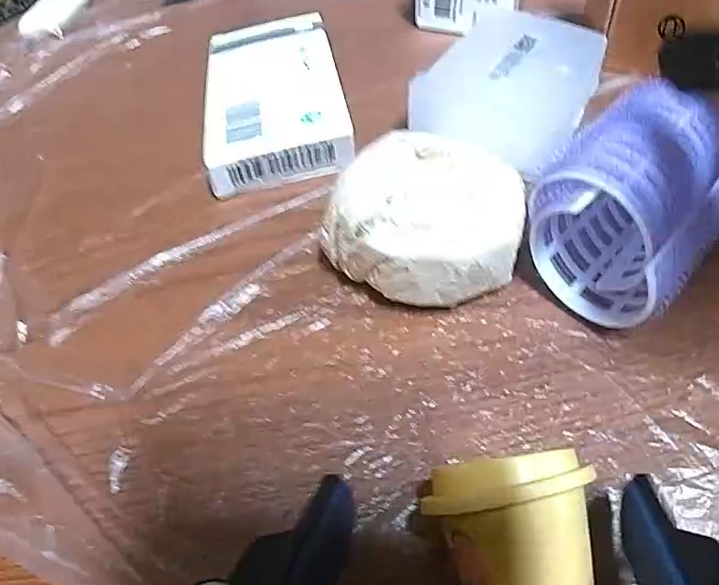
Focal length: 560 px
distance from the purple ribbed roller at (x=635, y=209) to the translucent box at (x=507, y=82) is roughly 7.8 centimetres
The purple ribbed roller at (x=635, y=209) lies at roughly 11.9 centimetres from the camera.
The small yellow lidded cup at (x=521, y=563) and the round table at (x=35, y=581) are 12.6 centimetres apart.
Along the camera's viewing axis, the round table at (x=35, y=581) is 11.8 centimetres out.
In the real scene, the spot at pixel (x=398, y=445) and the spot at pixel (x=64, y=57) are separated by 29.9 centimetres, point to point.
The depth at the small yellow lidded cup at (x=521, y=563) is 8.9 centimetres.
The camera is separated from the translucent box at (x=507, y=82) by 17.6 centimetres.
The picture puts the spot at pixel (x=64, y=283) at a depth of 17.4 centimetres.
